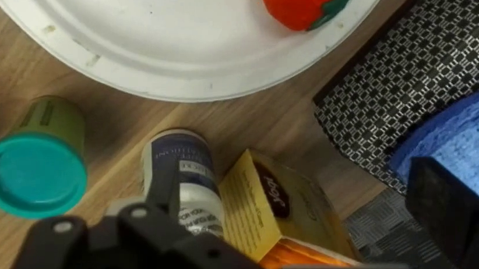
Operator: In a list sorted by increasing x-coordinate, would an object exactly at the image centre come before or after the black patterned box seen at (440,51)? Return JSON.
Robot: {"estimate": "before"}
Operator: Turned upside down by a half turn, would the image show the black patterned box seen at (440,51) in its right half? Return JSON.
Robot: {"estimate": "no"}
